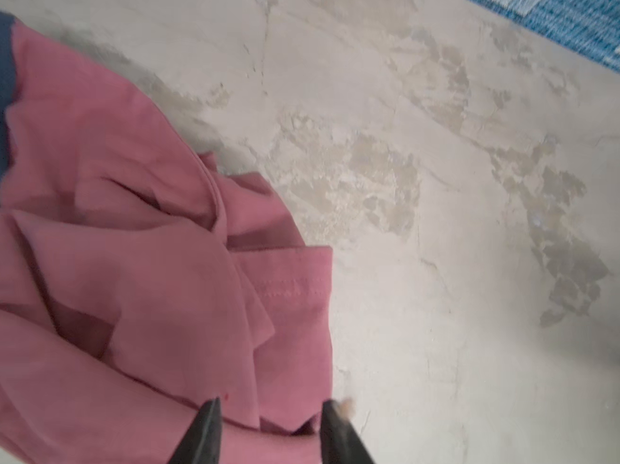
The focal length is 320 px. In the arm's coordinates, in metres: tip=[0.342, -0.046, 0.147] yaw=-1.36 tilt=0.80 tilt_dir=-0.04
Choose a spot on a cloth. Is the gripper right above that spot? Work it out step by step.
Cloth: at (118, 298)
Where the gripper would land: (240, 396)
Offset right in the image: about -0.054 m
Offset up in the image: about 0.038 m
Image right, in the arm's axes = (cos(yaw), sin(yaw)) = (cos(-1.36), sin(-1.36)) = (0.209, -0.978)
Image up, in the arm's axes = (-sin(yaw), cos(yaw)) = (0.978, 0.209)
Move = offset right * image right + offset up * image up = -0.054 * (0.209, -0.978) + 0.038 * (0.978, 0.209) = (0.026, 0.061) m
New position = tip + move = (0.342, -0.046) + (0.026, 0.061) = (0.368, 0.015) m
Length of the move = sqrt(0.026^2 + 0.061^2) = 0.066 m
Lined up (within 0.02 m)? 0.066 >= 0.02, so no
